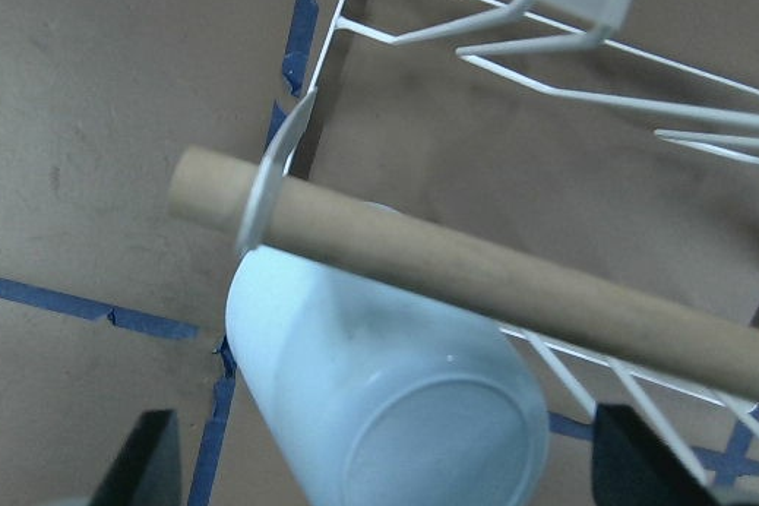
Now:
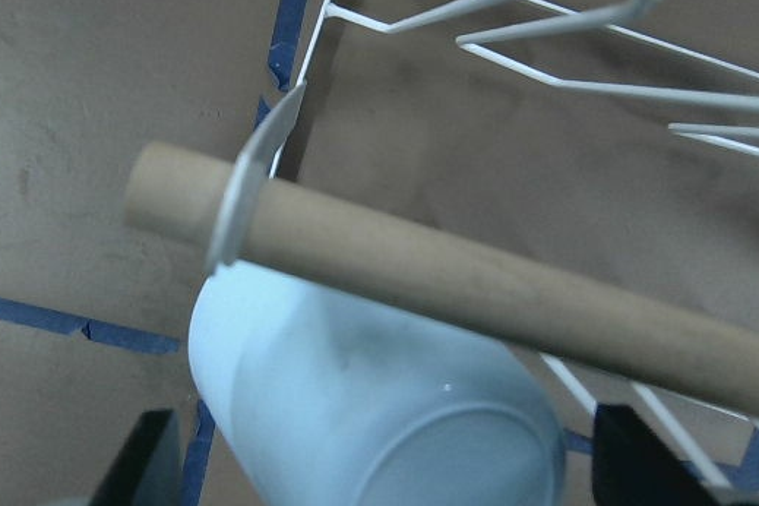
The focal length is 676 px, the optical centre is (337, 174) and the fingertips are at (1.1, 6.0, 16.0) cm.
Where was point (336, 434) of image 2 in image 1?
[340, 394]
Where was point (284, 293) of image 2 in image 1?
[301, 274]
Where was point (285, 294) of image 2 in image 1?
[302, 275]
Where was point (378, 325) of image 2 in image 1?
[380, 304]
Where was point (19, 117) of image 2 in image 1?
[52, 119]
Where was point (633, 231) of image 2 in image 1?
[622, 229]
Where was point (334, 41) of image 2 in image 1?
[343, 51]
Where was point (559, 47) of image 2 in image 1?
[552, 58]
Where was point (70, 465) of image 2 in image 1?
[95, 443]
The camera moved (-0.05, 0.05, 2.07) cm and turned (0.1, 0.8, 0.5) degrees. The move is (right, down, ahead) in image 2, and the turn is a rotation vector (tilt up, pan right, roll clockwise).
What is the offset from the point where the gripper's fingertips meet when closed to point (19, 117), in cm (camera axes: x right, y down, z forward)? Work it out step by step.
Same point in image 1: (52, 119)
Lens distortion: small
Without the rotation = (52, 119) rotated by (-0.1, -0.8, -0.5) degrees = (40, 122)
Parallax in x = 40 − 19 = 21 px
Pixels from centre = 40 − 337 = -297 px
Depth = (focal length × move right − pixels from centre × move ahead) ÷ parallax = (676 × (-0.05) − (-297) × 2.07) ÷ 21 = (-33.8 − (-614.79)) ÷ 21 = 580.99 ÷ 21 = 27.7 cm
Right of the camera = (x − centre x) × depth ÷ focal length = (19 − 337) × 27.7 ÷ 676 = -13.0 cm
Down from the camera = (y − centre y) × depth ÷ focal length = (117 − 174) × 27.7 ÷ 676 = -2.3 cm
Offset = (right, down, depth) − fingertips = (-13.0, -2.3, 27.7) − (1.1, 6.0, 16.0) = (-14.1, -8.3, 11.7) cm
Would closing now pinch that exact spot? no
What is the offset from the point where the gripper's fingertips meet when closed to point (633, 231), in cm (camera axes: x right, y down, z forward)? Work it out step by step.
Same point in image 1: (622, 229)
Lens distortion: small
Without the rotation = (622, 229) rotated by (-0.1, -0.8, -0.5) degrees = (611, 227)
Parallax in x = 611 − 633 = -22 px
Pixels from centre = 611 − 337 = 274 px
Depth = (focal length × move right − pixels from centre × move ahead) ÷ parallax = (676 × (-0.05) − 274 × 2.07) ÷ (-22) = (-33.8 − 567.18) ÷ (-22) = -600.98 ÷ (-22) = 27.3 cm
Right of the camera = (x − centre x) × depth ÷ focal length = (633 − 337) × 27.3 ÷ 676 = 12.0 cm
Down from the camera = (y − centre y) × depth ÷ focal length = (231 − 174) × 27.3 ÷ 676 = 2.3 cm
Offset = (right, down, depth) − fingertips = (12.0, 2.3, 27.3) − (1.1, 6.0, 16.0) = (10.9, -3.7, 11.3) cm
Would closing now pinch that exact spot? no
